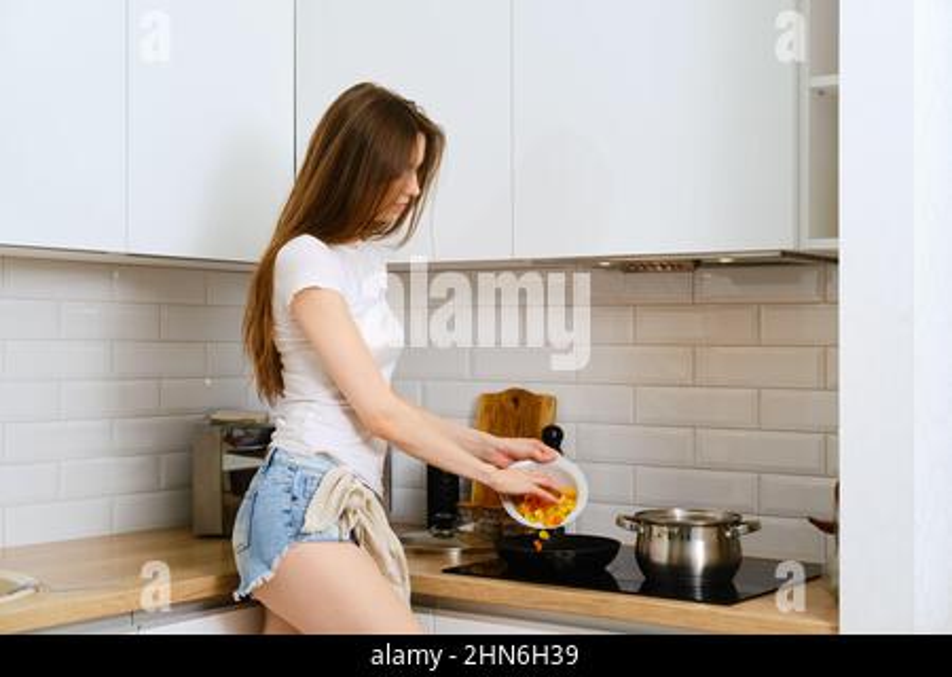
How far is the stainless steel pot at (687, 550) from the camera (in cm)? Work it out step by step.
Endpoints: (615, 519), (760, 528)
Real size ~ 26.4 cm
Apparent size = sqrt((760 - 615)**2 + (528 - 519)**2) = 145 px
Focal length ~ 1350 px
Distance from the camera = focal length * real size / apparent size = 1350 * 26.4 / 145 = 245.8 cm
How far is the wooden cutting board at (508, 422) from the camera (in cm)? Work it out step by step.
Endpoints: (499, 390), (499, 507)
Real size ~ 27.1 cm
Apparent size = 507 - 390 = 117 px
Distance from the camera = focal length * real size / apparent size = 1350 * 27.1 / 117 = 312.7 cm
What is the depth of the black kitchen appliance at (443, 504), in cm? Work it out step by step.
Endpoints: (442, 470), (441, 535)
Real size ~ 15.2 cm
Apparent size = sqrt((442 - 441)**2 + (535 - 470)**2) = 65 px
Distance from the camera = focal length * real size / apparent size = 1350 * 15.2 / 65 = 315.7 cm
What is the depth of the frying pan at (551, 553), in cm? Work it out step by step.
Endpoints: (497, 553), (618, 553)
Real size ~ 23.1 cm
Apparent size = 618 - 497 = 121 px
Distance from the camera = focal length * real size / apparent size = 1350 * 23.1 / 121 = 257.7 cm
